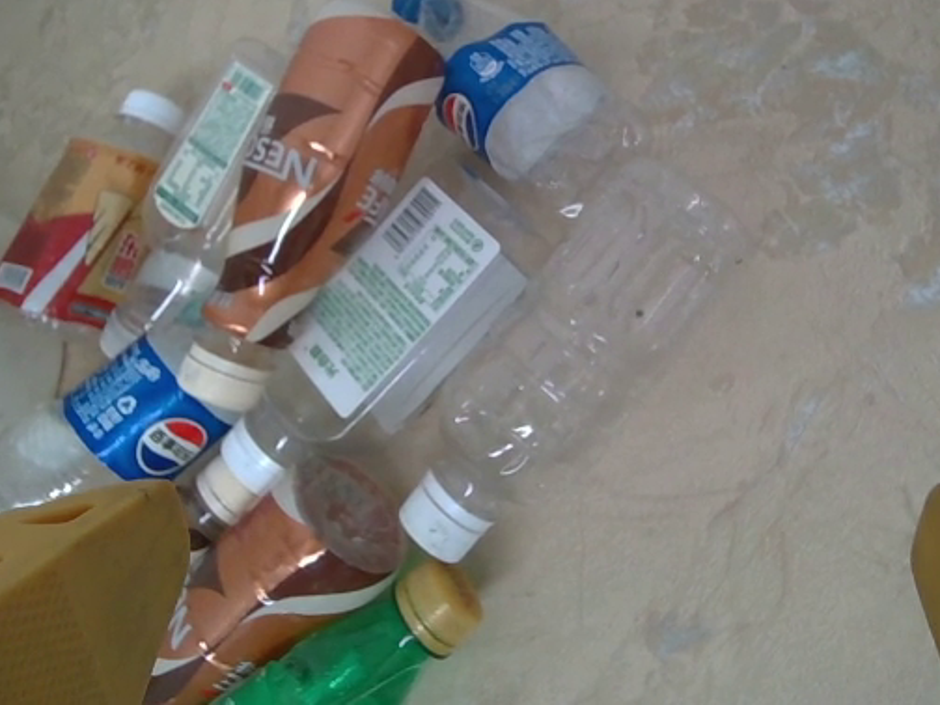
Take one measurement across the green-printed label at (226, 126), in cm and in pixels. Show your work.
Actual span ≈ 7.7 cm
Endpoints: (168, 219), (259, 75)
Span in the image = √((259 - 168)² + (219 - 75)²) = 170 px
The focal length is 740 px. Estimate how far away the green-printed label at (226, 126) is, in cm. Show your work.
Depth = focal length · actual span / span in the image = 740 · 7.7 / 170 = 33.5 cm
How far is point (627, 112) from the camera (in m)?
0.306
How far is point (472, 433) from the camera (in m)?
0.251
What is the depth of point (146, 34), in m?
0.460
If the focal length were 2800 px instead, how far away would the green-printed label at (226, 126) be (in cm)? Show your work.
Depth = focal length · actual span / span in the image = 2800 · 7.7 / 170 = 126.8 cm
